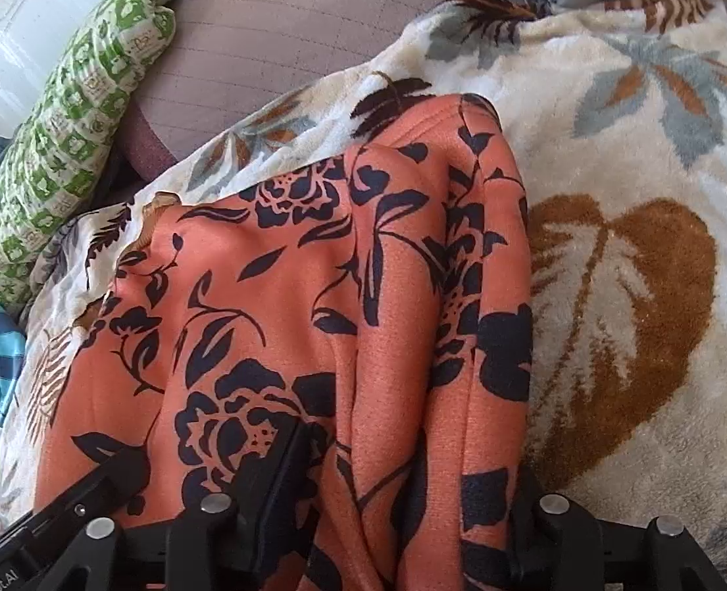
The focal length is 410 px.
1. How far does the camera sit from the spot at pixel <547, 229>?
approximately 16.7 centimetres
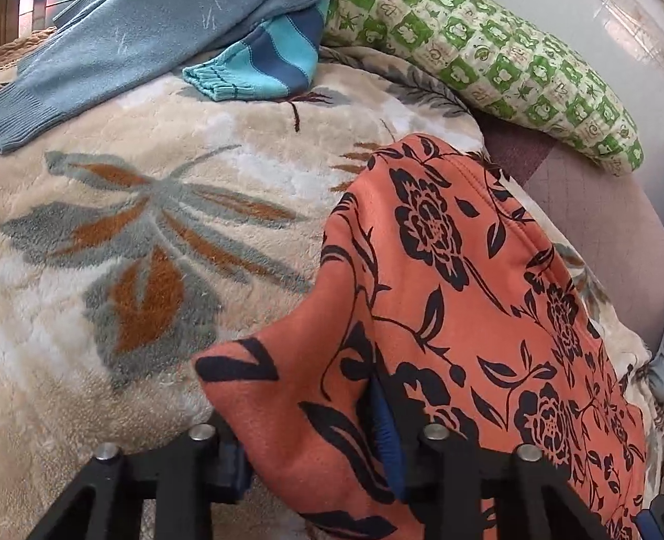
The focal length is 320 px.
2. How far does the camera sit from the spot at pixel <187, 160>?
approximately 16.8 centimetres
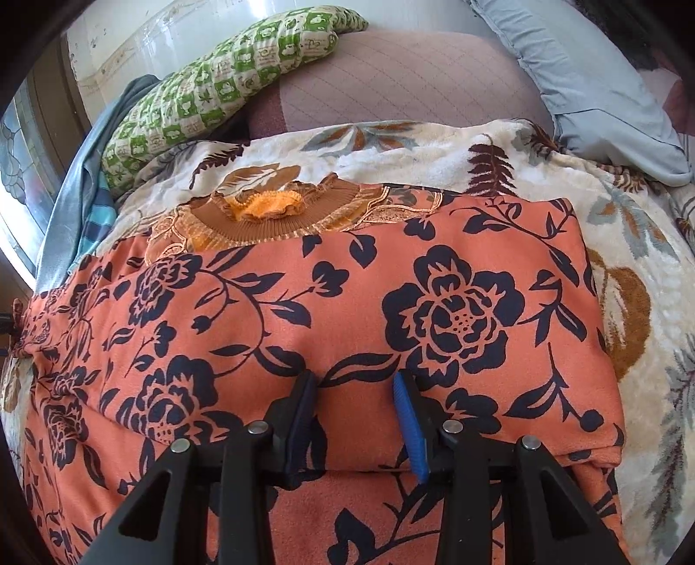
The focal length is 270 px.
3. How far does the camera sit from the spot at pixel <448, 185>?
approximately 21.3 centimetres
